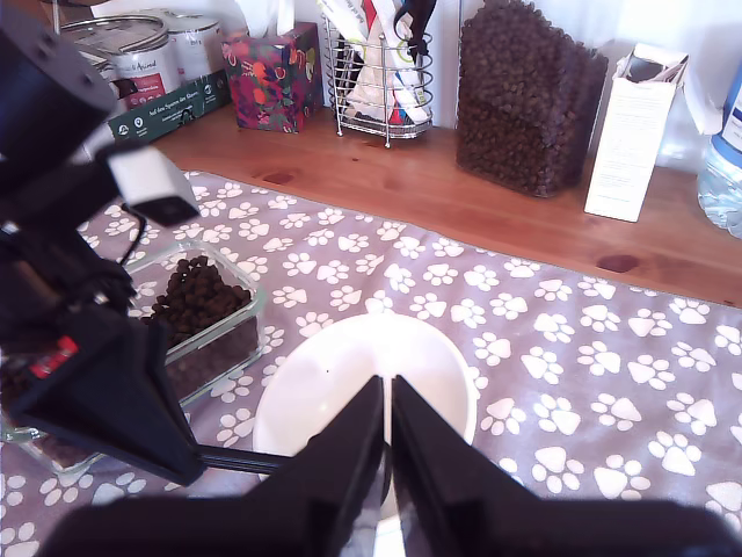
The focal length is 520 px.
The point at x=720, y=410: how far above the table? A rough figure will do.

0.00 metres

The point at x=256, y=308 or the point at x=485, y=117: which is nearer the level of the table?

the point at x=256, y=308

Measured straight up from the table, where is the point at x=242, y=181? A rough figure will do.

0.00 metres

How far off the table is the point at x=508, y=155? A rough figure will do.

0.04 metres

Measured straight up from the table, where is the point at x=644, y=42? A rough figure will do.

0.14 metres

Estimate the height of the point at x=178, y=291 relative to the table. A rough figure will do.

0.04 metres

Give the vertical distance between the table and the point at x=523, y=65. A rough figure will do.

0.14 metres

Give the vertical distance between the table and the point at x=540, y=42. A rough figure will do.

0.16 metres

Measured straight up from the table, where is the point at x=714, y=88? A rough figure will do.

0.11 metres

